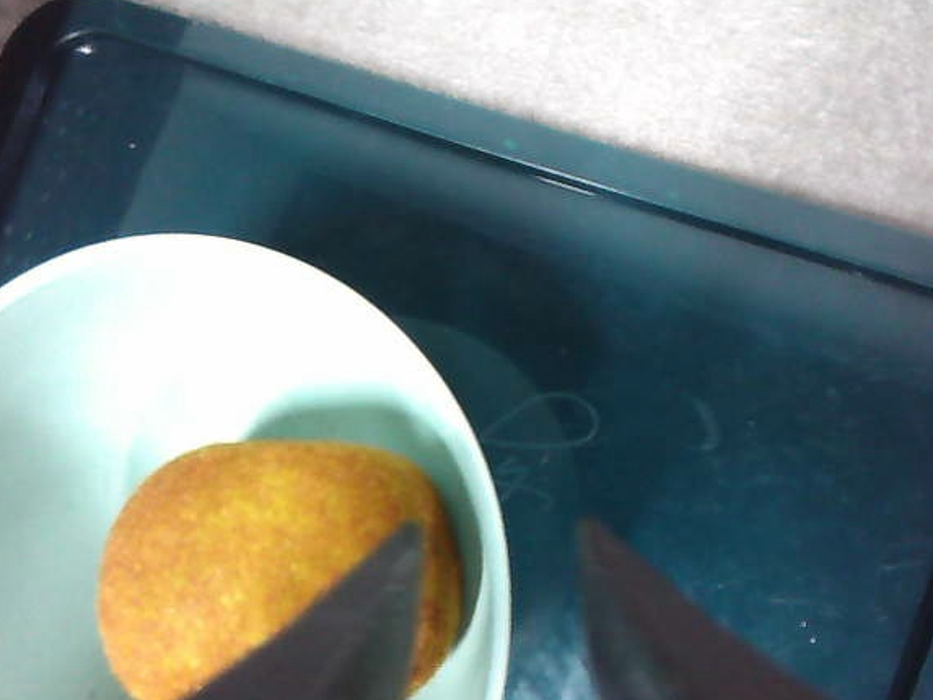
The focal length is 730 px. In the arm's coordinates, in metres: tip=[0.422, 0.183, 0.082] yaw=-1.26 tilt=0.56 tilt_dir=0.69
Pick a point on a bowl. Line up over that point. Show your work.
Bowl: pixel (61, 402)
Where the gripper would land: (502, 545)
Offset right in the image ≈ -0.097 m
Offset up in the image ≈ 0.026 m
Image right, in the arm's axes = (cos(yaw), sin(yaw)) = (cos(-1.26), sin(-1.26)) = (0.306, -0.952)
Image up, in the arm's axes = (-sin(yaw), cos(yaw)) = (0.952, 0.306)
Move = offset right * image right + offset up * image up = -0.097 * (0.306, -0.952) + 0.026 * (0.952, 0.306) = (-0.005, 0.100) m
Target = tip + move = (0.422, 0.183) + (-0.005, 0.100) = (0.417, 0.283) m
Length of the move = sqrt((-0.005)^2 + 0.100^2) = 0.100 m
Lined up before moving (within 0.02 m)? 0.100 >= 0.02, so no
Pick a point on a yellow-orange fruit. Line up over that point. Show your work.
Yellow-orange fruit: pixel (254, 567)
Where the gripper would land: (502, 545)
Offset right in the image ≈ -0.043 m
Offset up in the image ≈ -0.004 m
Image right, in the arm's axes = (cos(yaw), sin(yaw)) = (cos(-1.26), sin(-1.26)) = (0.306, -0.952)
Image up, in the arm's axes = (-sin(yaw), cos(yaw)) = (0.952, 0.306)
Move = offset right * image right + offset up * image up = -0.043 * (0.306, -0.952) + (-0.004) * (0.952, 0.306) = (-0.017, 0.040) m
Target = tip + move = (0.422, 0.183) + (-0.017, 0.040) = (0.405, 0.223) m
Length of the move = sqrt((-0.017)^2 + 0.040^2) = 0.043 m
Lined up before moving (within 0.02 m)? 0.043 >= 0.02, so no
